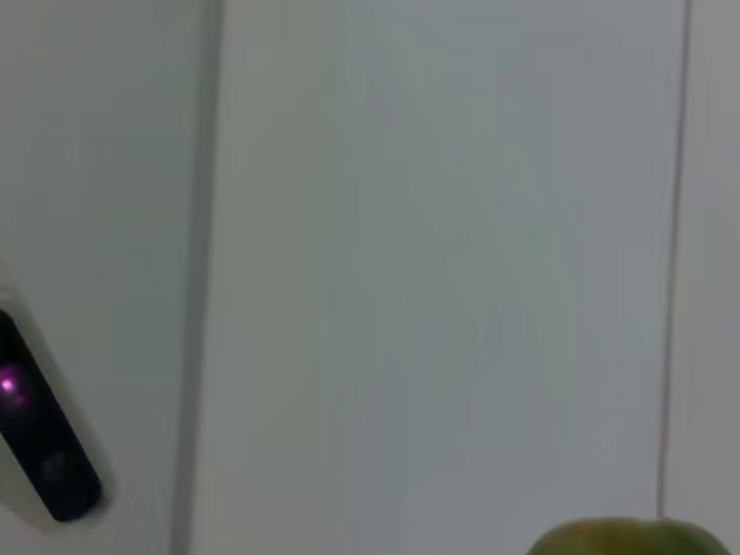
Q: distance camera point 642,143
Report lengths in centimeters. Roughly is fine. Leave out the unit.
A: 49
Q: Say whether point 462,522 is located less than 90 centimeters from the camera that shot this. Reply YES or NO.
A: YES
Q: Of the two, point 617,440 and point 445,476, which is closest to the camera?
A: point 617,440
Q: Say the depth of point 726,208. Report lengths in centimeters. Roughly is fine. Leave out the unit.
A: 45
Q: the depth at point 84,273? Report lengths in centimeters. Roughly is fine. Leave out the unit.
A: 111
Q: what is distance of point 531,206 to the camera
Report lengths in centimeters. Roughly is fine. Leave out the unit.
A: 55
